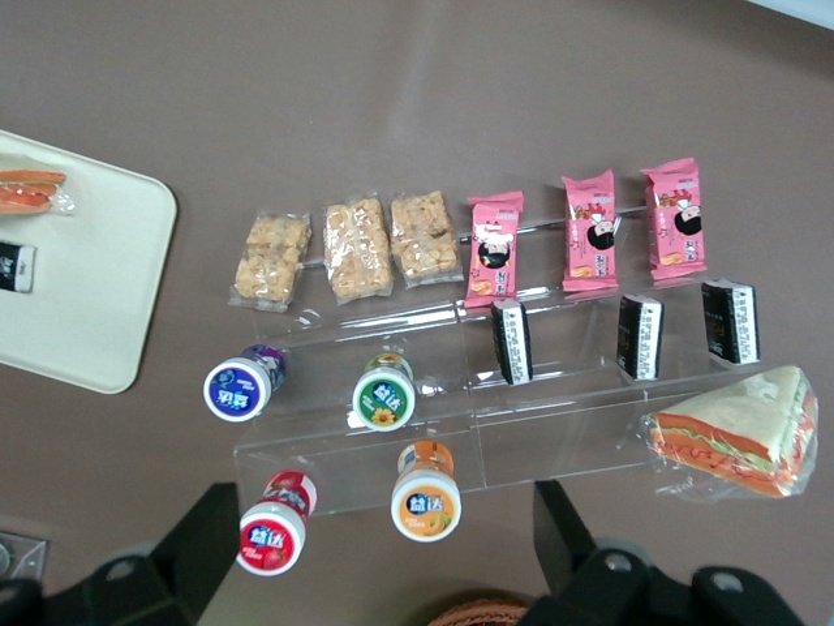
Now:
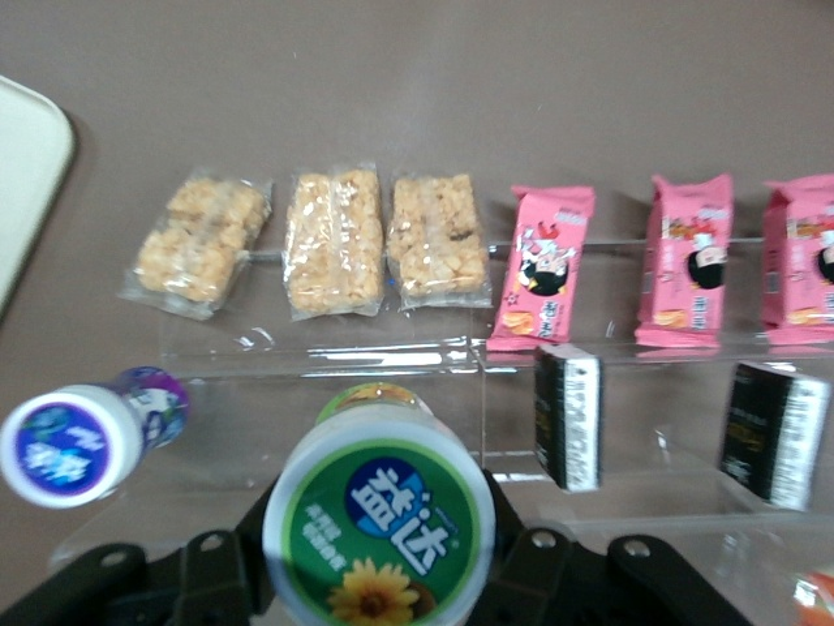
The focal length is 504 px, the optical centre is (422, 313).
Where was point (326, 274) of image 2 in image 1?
[355, 272]
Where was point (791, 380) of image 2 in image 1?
[641, 304]
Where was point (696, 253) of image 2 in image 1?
[594, 227]
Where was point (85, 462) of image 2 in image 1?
[246, 397]
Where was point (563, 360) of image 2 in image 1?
[501, 310]
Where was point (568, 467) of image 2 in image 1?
[512, 371]
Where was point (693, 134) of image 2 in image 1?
[597, 136]
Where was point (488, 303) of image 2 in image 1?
[461, 277]
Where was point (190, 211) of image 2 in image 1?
[262, 243]
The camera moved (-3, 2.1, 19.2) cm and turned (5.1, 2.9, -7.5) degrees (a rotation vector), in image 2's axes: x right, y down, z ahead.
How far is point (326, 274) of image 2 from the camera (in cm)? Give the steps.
In image 1: (355, 272)
Lens distortion: small
Without the rotation = (355, 272) rotated by (-5.1, -2.9, 7.5) degrees = (332, 307)
Shift in y = 307 − 274 = 33 px
Pixels from centre = 307 − 313 = -6 px
Depth = (focal length × move down − pixels from centre × move ahead) / shift = (504 × 2.1 − (-6) × 19.2) / 33 = (1058.4 − (-115.2)) / 33 = 1173.6 / 33 = 35.6 cm
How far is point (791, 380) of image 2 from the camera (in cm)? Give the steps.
In image 1: (641, 304)
Lens distortion: small
Without the rotation = (641, 304) rotated by (-5.1, -2.9, 7.5) degrees = (609, 375)
Shift in x = 609 − 791 = -182 px
Pixels from centre = 609 − 422 = 187 px
Depth = (focal length × move right − pixels from centre × move ahead) / shift = (504 × (-3) − 187 × 19.2) / (-182) = (-1512 − 3590.4) / (-182) = -5102.4 / (-182) = 28.0 cm
